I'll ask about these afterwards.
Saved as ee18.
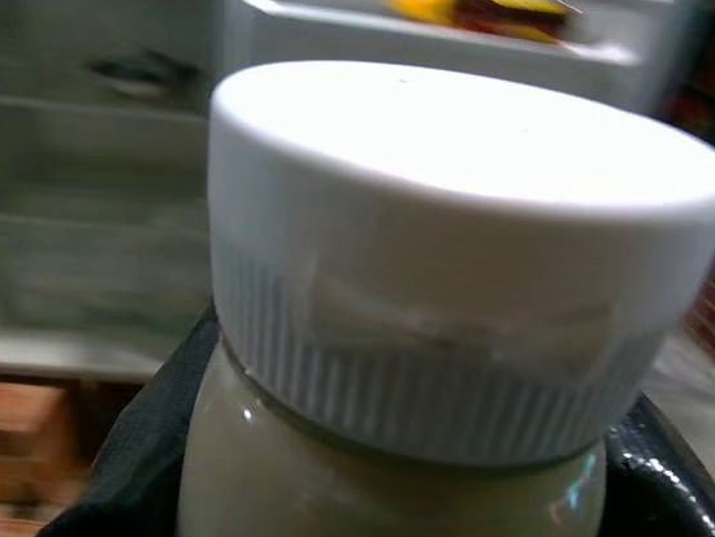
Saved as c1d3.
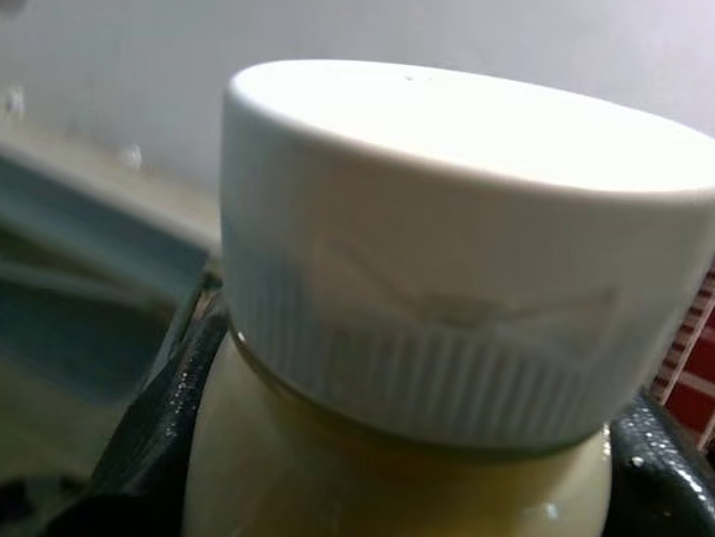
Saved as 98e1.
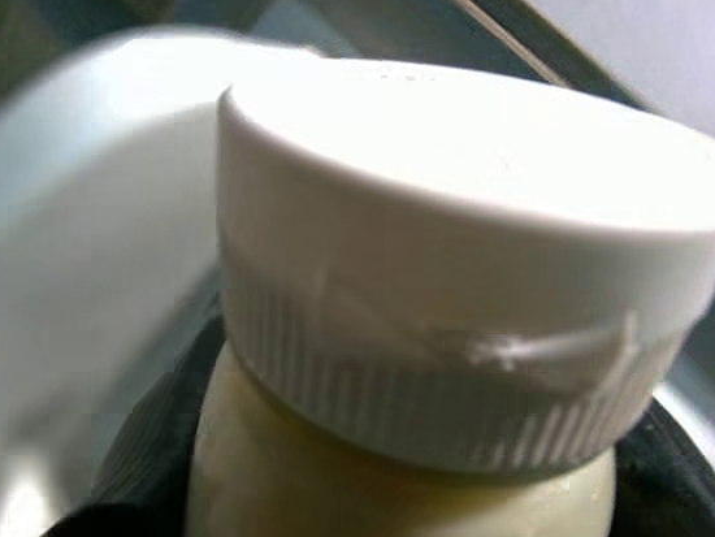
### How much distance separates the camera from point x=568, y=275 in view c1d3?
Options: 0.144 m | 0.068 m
0.068 m

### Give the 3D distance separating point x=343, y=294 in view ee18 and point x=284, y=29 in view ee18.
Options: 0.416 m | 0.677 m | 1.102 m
0.416 m

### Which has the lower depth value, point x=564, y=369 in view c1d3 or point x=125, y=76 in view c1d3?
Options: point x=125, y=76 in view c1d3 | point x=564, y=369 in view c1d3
point x=564, y=369 in view c1d3

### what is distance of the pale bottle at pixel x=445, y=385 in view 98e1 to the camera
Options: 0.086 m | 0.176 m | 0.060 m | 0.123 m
0.060 m

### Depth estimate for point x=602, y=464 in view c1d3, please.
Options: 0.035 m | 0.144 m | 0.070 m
0.070 m

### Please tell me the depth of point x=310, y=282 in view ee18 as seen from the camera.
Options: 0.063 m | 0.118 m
0.063 m

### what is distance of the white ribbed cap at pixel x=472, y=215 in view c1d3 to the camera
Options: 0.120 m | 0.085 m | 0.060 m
0.060 m

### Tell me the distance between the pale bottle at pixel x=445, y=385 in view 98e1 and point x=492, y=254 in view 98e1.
0.016 m

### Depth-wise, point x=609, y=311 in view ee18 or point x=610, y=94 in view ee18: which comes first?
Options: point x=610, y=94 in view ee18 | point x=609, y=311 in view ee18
point x=609, y=311 in view ee18

